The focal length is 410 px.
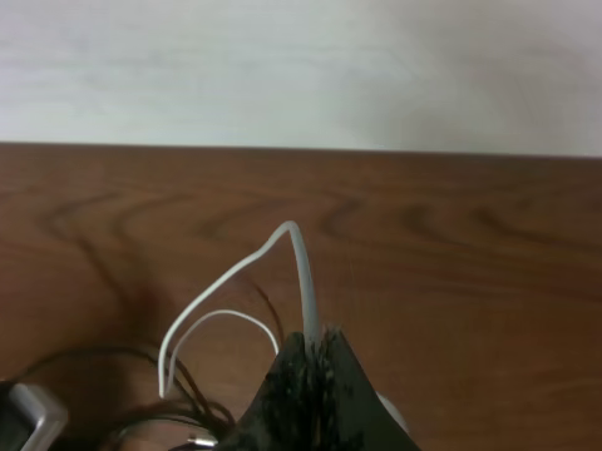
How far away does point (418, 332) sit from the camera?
1.301 ft

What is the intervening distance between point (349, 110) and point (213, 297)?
24.0 centimetres

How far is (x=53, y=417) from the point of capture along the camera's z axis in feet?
0.99

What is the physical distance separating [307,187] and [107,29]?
244 mm

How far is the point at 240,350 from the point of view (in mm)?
410

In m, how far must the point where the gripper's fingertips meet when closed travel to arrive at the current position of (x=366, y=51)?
0.30

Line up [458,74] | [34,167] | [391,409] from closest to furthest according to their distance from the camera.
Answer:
[458,74], [391,409], [34,167]

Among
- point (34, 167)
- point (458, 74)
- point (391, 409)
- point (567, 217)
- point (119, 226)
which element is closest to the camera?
point (458, 74)

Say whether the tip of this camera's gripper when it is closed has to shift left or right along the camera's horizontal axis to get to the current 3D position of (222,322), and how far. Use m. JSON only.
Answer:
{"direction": "left", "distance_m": 0.082}

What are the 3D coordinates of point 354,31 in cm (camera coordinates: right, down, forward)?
(4.2, -15.3, 31.8)

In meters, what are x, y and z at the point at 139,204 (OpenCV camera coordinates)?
(-0.191, -0.025, 0.482)

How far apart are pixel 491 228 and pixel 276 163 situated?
248 mm

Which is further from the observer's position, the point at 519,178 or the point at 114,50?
the point at 519,178

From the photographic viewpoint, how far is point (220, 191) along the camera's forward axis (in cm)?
47.7

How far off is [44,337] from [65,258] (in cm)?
8.8

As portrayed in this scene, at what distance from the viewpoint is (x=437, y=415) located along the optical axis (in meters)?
0.37

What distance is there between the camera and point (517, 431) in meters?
0.36

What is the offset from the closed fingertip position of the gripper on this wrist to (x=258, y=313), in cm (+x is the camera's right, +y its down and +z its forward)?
(-4.4, 5.7, 32.6)

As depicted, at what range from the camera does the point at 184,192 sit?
0.48 m

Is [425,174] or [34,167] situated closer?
[425,174]

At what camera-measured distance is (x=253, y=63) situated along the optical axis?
0.36 meters

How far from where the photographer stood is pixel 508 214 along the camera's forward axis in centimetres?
42.8

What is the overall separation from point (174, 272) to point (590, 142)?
46.4 centimetres

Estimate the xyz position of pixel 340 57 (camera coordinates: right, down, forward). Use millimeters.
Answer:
(34, -144, 345)

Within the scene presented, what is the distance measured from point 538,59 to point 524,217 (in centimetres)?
16.6

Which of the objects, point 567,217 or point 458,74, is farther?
point 567,217

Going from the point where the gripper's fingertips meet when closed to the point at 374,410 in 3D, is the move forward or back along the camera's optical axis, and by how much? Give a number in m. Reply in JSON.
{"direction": "back", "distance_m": 0.031}
